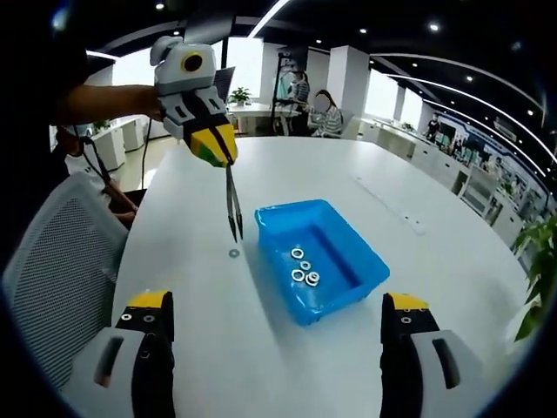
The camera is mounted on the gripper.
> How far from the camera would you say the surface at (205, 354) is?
13.9 centimeters
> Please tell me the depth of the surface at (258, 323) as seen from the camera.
18.0 centimeters
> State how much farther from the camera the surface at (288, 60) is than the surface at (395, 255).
118.6 centimeters
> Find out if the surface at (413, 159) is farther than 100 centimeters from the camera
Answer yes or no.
yes
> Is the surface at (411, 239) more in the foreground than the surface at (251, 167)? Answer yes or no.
yes
